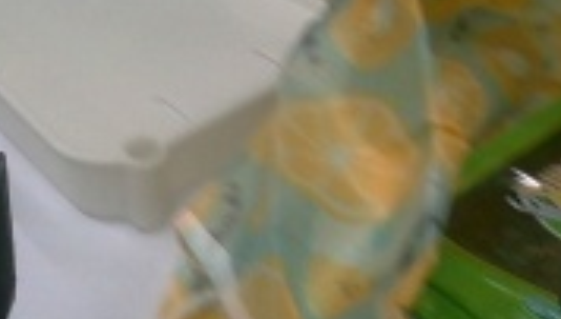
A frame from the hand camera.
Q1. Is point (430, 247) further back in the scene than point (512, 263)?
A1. No.

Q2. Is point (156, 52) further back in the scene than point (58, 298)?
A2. Yes.

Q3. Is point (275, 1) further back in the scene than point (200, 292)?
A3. Yes.

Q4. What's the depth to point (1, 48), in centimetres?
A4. 35 cm.

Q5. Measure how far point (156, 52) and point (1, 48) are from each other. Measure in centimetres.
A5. 8 cm.

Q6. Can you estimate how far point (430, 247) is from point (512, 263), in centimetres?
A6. 9 cm.

